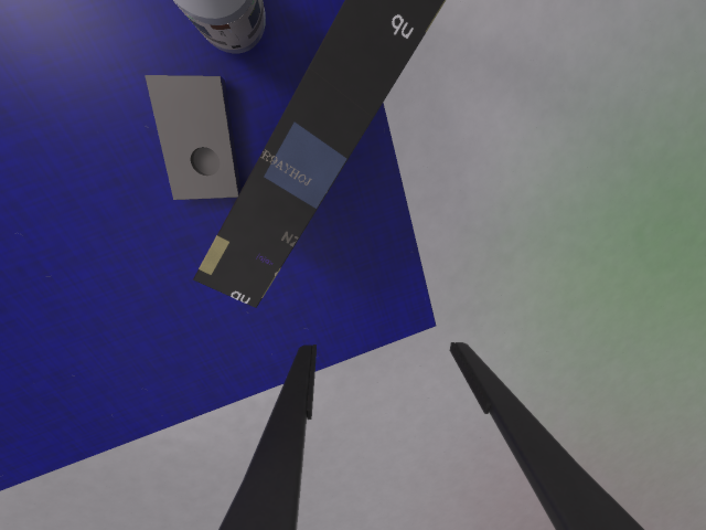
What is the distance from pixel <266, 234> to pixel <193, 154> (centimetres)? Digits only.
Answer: 19
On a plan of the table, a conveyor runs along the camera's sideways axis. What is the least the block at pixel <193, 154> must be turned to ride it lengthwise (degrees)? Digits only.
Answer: 89
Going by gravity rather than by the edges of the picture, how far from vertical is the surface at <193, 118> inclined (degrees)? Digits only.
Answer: 90
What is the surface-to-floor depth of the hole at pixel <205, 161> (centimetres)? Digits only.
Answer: 1
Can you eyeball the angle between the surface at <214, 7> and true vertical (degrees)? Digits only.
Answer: 35
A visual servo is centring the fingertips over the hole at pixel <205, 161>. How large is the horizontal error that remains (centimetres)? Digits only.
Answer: 14
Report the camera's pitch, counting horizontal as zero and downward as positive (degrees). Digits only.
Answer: 66
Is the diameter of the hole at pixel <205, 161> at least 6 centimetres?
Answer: No
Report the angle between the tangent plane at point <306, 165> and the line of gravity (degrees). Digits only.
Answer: 90
